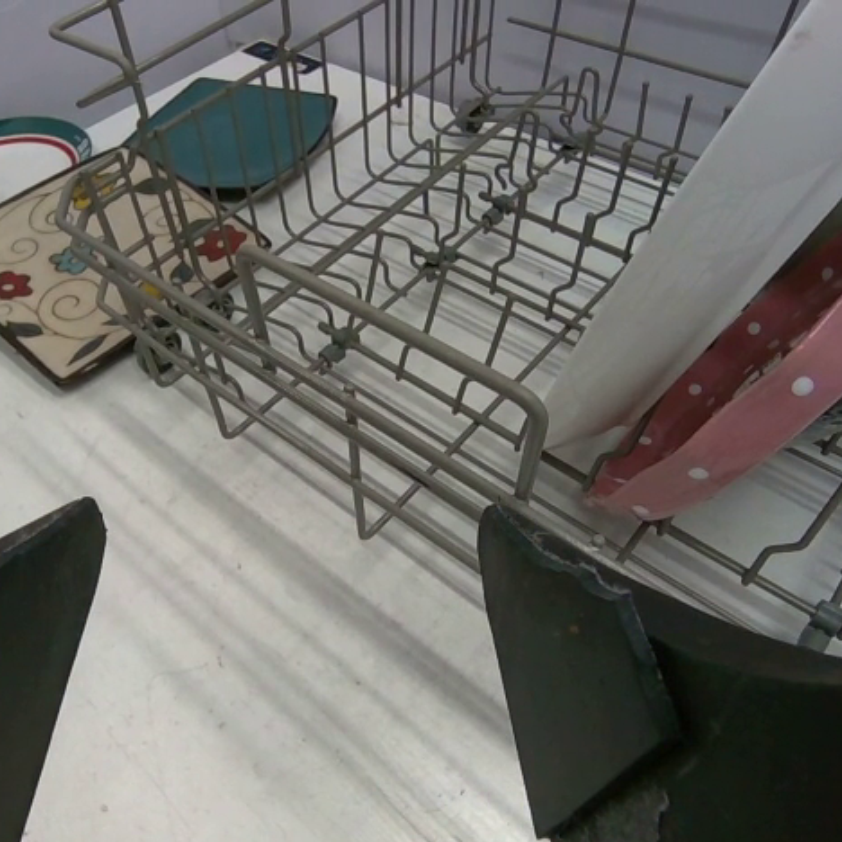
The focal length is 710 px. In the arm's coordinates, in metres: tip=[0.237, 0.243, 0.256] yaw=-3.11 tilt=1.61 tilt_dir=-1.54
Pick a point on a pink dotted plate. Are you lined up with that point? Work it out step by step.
Pink dotted plate: pixel (815, 331)
Where the gripper would land if lowered vertically: (349, 811)
Gap right in the image ≈ 0.171 m
Gap up in the image ≈ 0.100 m
Image right, in the arm's axes = (cos(yaw), sin(yaw)) = (cos(-3.11), sin(-3.11)) = (-1.000, -0.032)
Image up, in the arm's axes = (-sin(yaw), cos(yaw)) = (0.032, -1.000)
Move = gap right × image right + gap up × image up = 0.171 × (-1.000, -0.032) + 0.100 × (0.032, -1.000) = (-0.168, -0.105) m
Target = tip + move = (0.237, 0.243) + (-0.168, -0.105) = (0.069, 0.138) m
Distance to move = √((-0.168)² + (-0.105)²) = 0.198 m
Lined up (within 0.02 m)? 0.198 ≥ 0.02, so no
